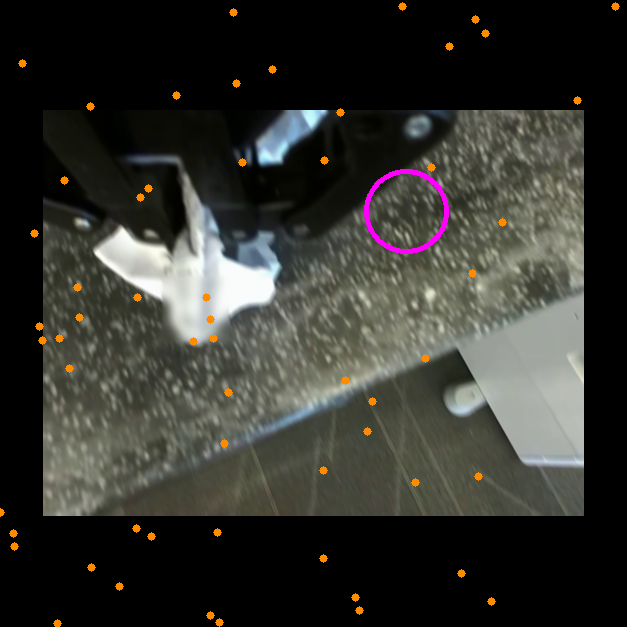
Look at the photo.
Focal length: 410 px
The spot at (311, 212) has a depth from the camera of 11 cm.
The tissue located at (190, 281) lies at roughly 14 cm from the camera.
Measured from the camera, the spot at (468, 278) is 19 cm away.
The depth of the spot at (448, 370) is 108 cm.
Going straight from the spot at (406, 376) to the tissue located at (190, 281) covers 98 cm.
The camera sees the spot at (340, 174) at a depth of 10 cm.
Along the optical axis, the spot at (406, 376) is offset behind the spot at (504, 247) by 87 cm.
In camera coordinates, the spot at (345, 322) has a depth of 17 cm.
